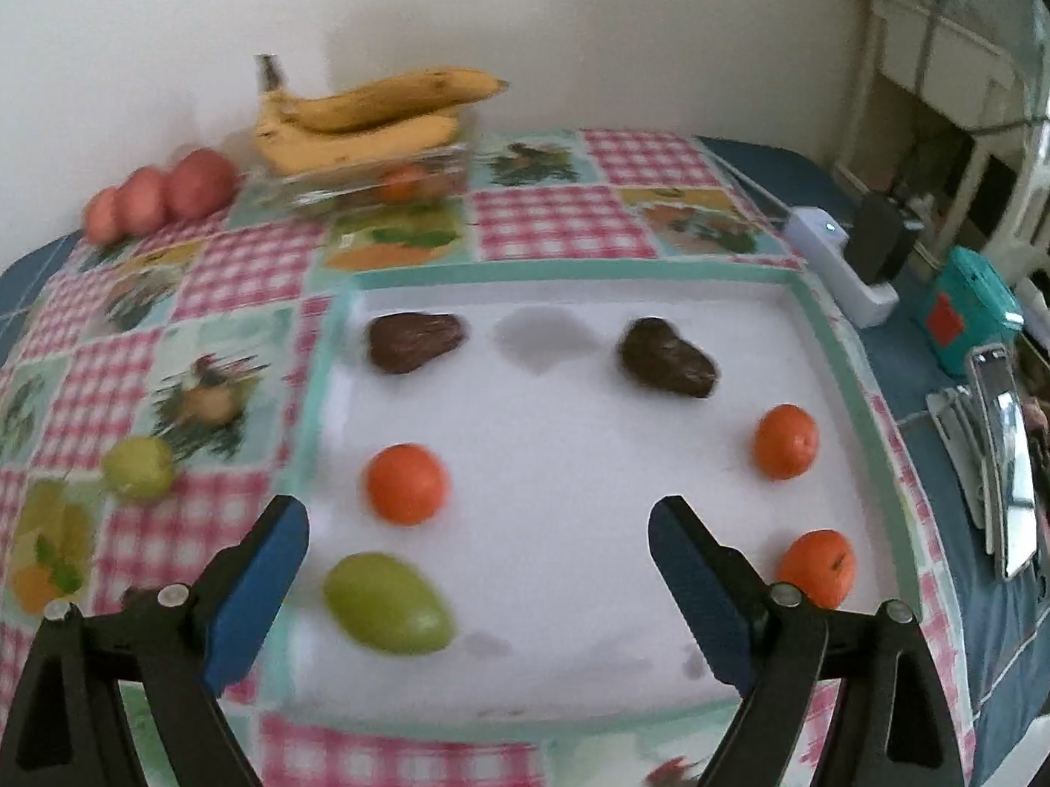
### Can the hand, opened 6 centimetres, get around the big orange at pixel 405,480? Answer yes or no.
Yes.

### Estimate how far from the lens the white tray is. Round it.
The white tray sits about 21 centimetres away.

### How far apart, point to point, are the shrivelled dark avocado at pixel 653,350 and the white tray at pixel 561,460? Round it.
Roughly 7 centimetres in a straight line.

